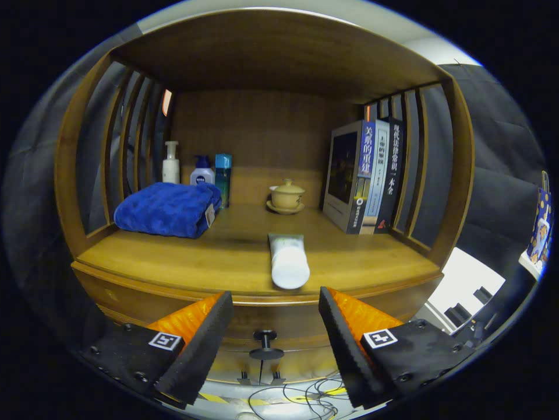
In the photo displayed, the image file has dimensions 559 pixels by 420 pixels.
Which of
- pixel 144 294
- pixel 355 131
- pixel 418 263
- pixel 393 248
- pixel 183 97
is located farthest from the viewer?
pixel 183 97

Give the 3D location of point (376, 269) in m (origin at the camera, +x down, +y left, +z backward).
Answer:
(0.095, -0.137, -0.232)

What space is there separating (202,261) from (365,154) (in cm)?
34.5

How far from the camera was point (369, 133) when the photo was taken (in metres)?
0.31

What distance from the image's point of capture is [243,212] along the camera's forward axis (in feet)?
1.51

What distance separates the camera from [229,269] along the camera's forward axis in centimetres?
22.1

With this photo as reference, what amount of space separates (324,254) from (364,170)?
7.72 inches

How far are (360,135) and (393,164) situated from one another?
0.323 ft

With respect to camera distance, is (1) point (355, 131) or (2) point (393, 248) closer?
(2) point (393, 248)

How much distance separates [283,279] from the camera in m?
0.18

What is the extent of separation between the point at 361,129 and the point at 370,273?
295 mm

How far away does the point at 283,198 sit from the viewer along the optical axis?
445 millimetres

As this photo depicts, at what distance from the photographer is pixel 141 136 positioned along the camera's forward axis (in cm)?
30.7

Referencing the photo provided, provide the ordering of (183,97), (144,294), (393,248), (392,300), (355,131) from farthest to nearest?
(183,97)
(355,131)
(393,248)
(392,300)
(144,294)

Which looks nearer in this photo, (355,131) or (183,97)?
(355,131)

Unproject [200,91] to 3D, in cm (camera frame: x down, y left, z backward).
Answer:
(-40.6, 23.1, -42.6)

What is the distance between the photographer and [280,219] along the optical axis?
0.43m

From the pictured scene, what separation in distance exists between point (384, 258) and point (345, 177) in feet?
0.70

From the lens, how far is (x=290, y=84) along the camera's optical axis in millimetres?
408

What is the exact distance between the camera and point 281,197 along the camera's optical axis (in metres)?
0.45

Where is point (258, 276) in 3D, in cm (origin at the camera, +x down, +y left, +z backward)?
(8.9, 2.5, -21.1)

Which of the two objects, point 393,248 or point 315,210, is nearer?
point 393,248

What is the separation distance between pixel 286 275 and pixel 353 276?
97 millimetres
